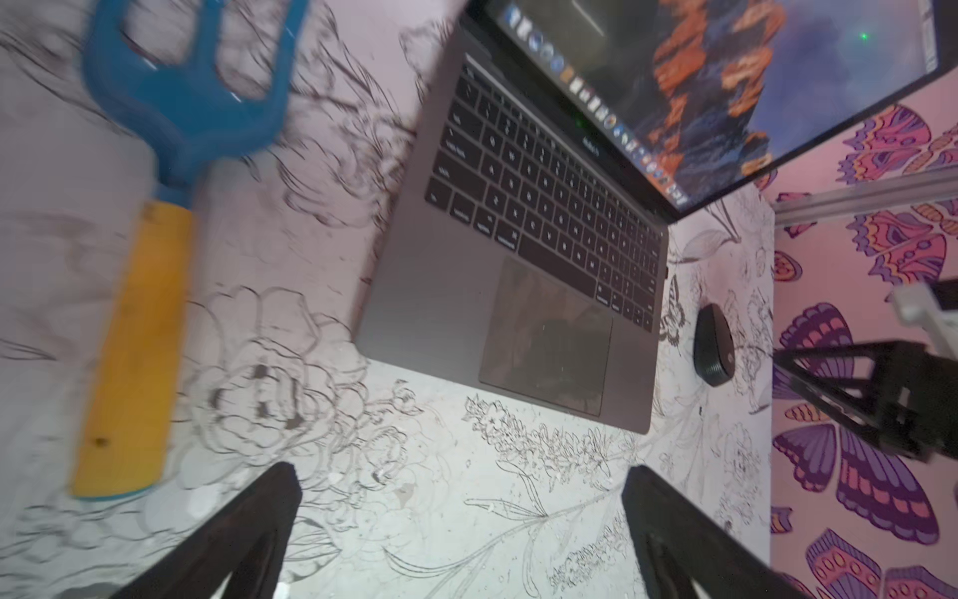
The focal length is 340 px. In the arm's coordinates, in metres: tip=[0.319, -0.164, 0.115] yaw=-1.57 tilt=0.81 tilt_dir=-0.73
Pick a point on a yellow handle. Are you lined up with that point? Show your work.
Yellow handle: pixel (121, 456)
Spot straight below the gripper: (348, 411)
Offset right in the image: about -0.085 m
Offset up in the image: about 0.000 m
Image right, in the arm's axes = (cos(yaw), sin(yaw)) = (cos(-1.57), sin(-1.57)) = (0.001, -1.000)
Image up, in the arm's axes = (-sin(yaw), cos(yaw)) = (1.000, 0.001)
Move = offset right * image right + offset up * image up = -0.085 * (0.001, -1.000) + 0.000 * (1.000, 0.001) = (0.000, 0.085) m
Goal = tip + move = (0.319, -0.164) + (0.000, 0.085) = (0.319, -0.079) m
Length of the move = sqrt(0.000^2 + 0.085^2) = 0.085 m
Lined up (within 0.02 m)? 0.085 >= 0.02, so no
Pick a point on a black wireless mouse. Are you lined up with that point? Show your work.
Black wireless mouse: pixel (713, 352)
Spot straight below the gripper: (348, 411)
Offset right in the image: about 0.428 m
Offset up in the image: about 0.015 m
Image right, in the arm's axes = (cos(yaw), sin(yaw)) = (cos(-1.57), sin(-1.57)) = (0.001, -1.000)
Image up, in the arm's axes = (-sin(yaw), cos(yaw)) = (1.000, 0.001)
Move = offset right * image right + offset up * image up = 0.428 * (0.001, -1.000) + 0.015 * (1.000, 0.001) = (0.015, -0.428) m
Goal = tip + move = (0.319, -0.164) + (0.015, -0.428) = (0.334, -0.592) m
Length of the move = sqrt(0.015^2 + (-0.428)^2) = 0.428 m
Lined up (within 0.02 m)? 0.428 >= 0.02, so no
